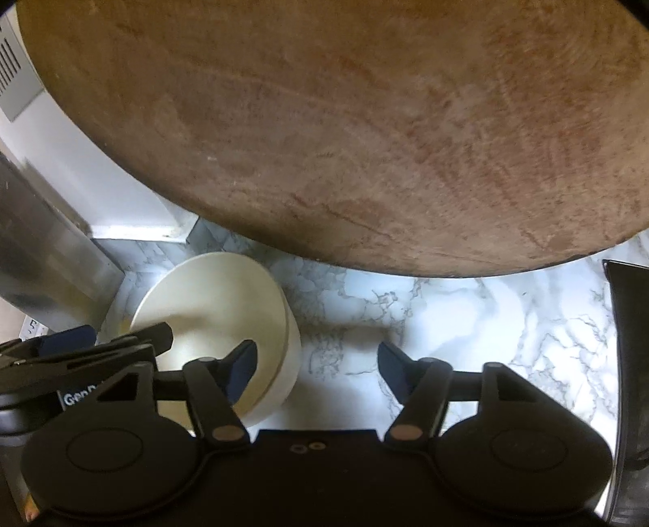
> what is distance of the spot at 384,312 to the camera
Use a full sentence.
The photo places the spot at 384,312 at a depth of 20.2 cm.
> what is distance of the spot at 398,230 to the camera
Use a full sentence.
The photo places the spot at 398,230 at a depth of 16.1 cm.
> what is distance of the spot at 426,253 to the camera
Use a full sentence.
The photo places the spot at 426,253 at a depth of 17.9 cm.
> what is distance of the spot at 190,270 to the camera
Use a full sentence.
The photo places the spot at 190,270 at a depth of 18.1 cm.
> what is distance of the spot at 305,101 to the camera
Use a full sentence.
The photo places the spot at 305,101 at a depth of 9.5 cm.
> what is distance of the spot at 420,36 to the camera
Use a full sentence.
The photo places the spot at 420,36 at a depth of 6.7 cm.
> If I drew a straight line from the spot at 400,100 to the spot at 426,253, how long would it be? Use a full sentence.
Between the spot at 400,100 and the spot at 426,253, the distance is 10.8 cm.
